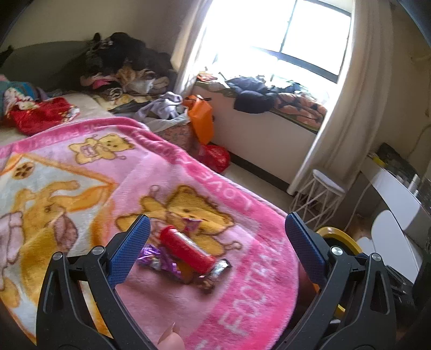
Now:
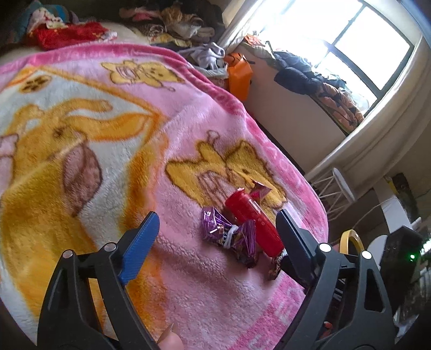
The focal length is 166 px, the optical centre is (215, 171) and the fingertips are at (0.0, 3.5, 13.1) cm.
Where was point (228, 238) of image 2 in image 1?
[159, 263]
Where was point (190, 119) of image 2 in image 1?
[133, 182]
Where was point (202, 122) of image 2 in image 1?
[145, 180]
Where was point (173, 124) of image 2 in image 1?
[118, 190]
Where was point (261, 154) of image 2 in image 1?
[201, 191]
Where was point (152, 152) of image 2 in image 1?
[103, 214]
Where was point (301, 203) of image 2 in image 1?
[251, 222]
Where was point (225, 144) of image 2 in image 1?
[165, 193]
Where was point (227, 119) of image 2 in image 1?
[169, 170]
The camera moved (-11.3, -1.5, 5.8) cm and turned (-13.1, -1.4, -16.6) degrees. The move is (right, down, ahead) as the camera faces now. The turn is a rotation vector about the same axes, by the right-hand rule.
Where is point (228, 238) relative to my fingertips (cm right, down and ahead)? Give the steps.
In image 1: (159, 263)
Lens distortion: too large to triangulate
Estimated depth ≈ 15.4 cm
Right of the camera ≈ 1.2 cm
Down from the camera ≈ 6.6 cm
Offset = (right, down, depth) − fingertips = (1.2, 6.6, 15.4) − (0.0, 3.5, 13.1) = (1.2, 3.1, 2.3) cm
Is that point where the fingertips would close? no
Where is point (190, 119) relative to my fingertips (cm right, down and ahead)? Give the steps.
In image 1: (133, 182)
Lens distortion: too large to triangulate
Estimated depth ≈ 25.6 cm
Right of the camera ≈ -4.1 cm
Down from the camera ≈ -8.3 cm
Offset = (right, down, depth) − fingertips = (-4.1, -8.3, 25.6) − (0.0, 3.5, 13.1) = (-4.1, -11.8, 12.5) cm
Is that point where the fingertips would close? no
